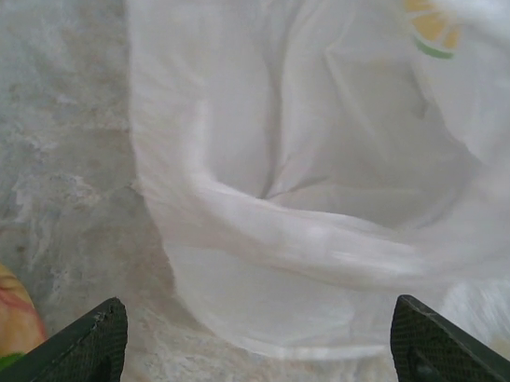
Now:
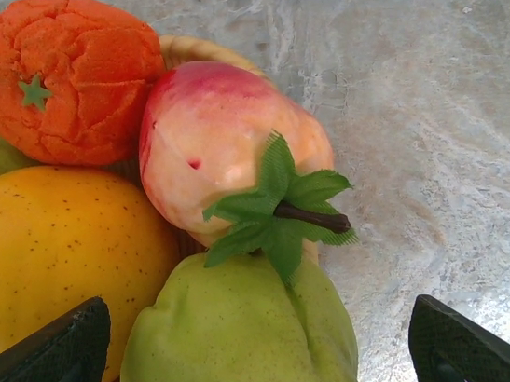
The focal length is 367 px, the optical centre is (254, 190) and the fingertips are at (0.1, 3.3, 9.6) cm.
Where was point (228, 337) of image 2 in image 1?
out of view
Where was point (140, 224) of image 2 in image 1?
out of view
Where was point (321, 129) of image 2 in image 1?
[34, 320]
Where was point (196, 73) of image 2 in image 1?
out of view
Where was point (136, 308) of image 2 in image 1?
out of view
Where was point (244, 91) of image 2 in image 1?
out of view
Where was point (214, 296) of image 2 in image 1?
out of view
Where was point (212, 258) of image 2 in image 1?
out of view
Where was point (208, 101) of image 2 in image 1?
out of view
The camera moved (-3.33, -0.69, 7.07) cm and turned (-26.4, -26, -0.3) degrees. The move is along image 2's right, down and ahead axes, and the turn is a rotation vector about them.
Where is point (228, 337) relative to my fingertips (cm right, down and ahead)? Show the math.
Match in image 1: out of view, so can't triangulate
Depth ≈ 8.7 cm
Right of the camera = (x - centre x) × depth / focal length = (228 - 254) × 8.7 / 367 = -0.6 cm
Down from the camera = (y - centre y) × depth / focal length = (337 - 190) × 8.7 / 367 = 3.5 cm
From the fingertips = (right, down, depth) - fingertips = (-0.6, 3.5, 8.7) - (0.1, 3.3, 9.6) = (-0.7, 0.2, -0.9) cm
Between the fingers? yes
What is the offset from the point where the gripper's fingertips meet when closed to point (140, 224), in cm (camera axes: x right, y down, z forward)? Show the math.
Match in image 1: out of view, so can't triangulate
Depth ≈ 11.4 cm
Right of the camera = (x - centre x) × depth / focal length = (140 - 254) × 11.4 / 367 = -3.5 cm
Down from the camera = (y - centre y) × depth / focal length = (224 - 190) × 11.4 / 367 = 1.1 cm
From the fingertips = (right, down, depth) - fingertips = (-3.5, 1.1, 11.4) - (0.1, 3.3, 9.6) = (-3.6, -2.2, 1.8) cm
Between the fingers? no
